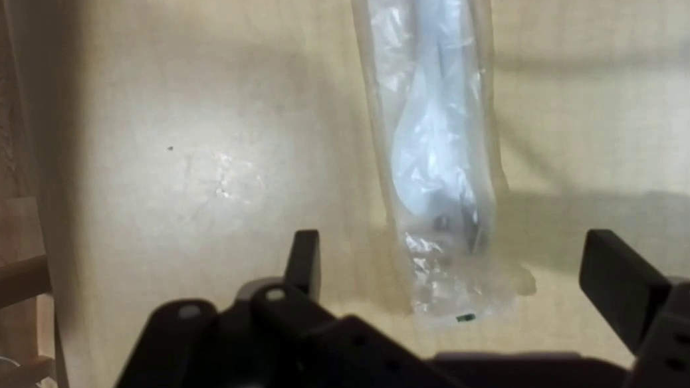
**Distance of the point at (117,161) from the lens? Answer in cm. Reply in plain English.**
The point at (117,161) is at a depth of 25.9 centimetres.

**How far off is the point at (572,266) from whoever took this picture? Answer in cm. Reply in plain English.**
The distance from the camera to the point at (572,266) is 21.7 centimetres.

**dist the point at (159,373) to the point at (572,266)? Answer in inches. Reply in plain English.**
The straight-line distance between the point at (159,373) and the point at (572,266) is 7.4 inches.

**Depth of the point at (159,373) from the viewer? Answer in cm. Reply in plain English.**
The point at (159,373) appears at a camera distance of 9.0 centimetres.

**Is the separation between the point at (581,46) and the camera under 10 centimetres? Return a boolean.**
false

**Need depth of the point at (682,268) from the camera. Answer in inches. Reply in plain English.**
From where the picture was taken, the point at (682,268) is about 8.2 inches away.

